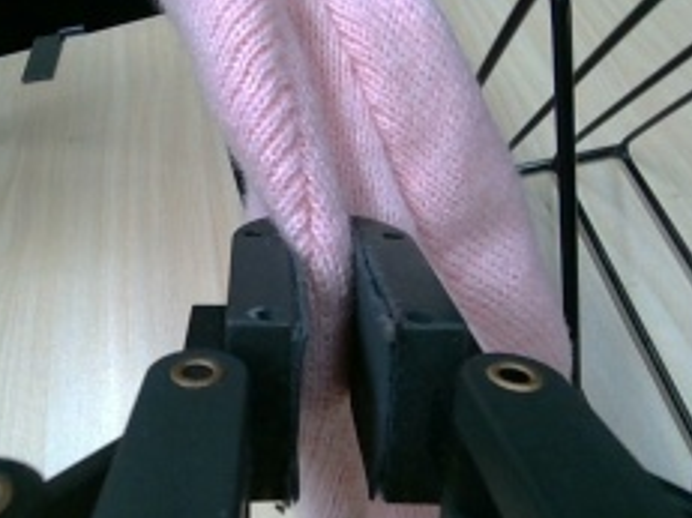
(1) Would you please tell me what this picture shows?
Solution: A black robotic gripper holds a pink knitted fabric item above a pale wood-grain surface, next to a black wire frame.
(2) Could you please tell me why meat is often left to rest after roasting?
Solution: Resting helps the meat keep more of its juices when it is cut.
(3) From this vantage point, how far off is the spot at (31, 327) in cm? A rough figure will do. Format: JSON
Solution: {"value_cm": 30}
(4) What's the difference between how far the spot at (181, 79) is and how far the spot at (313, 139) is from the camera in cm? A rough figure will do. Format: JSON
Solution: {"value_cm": 29}
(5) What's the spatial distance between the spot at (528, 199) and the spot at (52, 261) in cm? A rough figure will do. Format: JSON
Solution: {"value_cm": 24}
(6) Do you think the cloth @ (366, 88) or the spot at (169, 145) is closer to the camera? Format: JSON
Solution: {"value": "cloth @ (366, 88)"}
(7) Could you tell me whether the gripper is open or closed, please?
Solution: Closed on the pink fabric.
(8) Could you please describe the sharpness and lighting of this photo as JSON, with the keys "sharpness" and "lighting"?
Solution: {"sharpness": "slightly soft", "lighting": "bright enough to see clearly"}
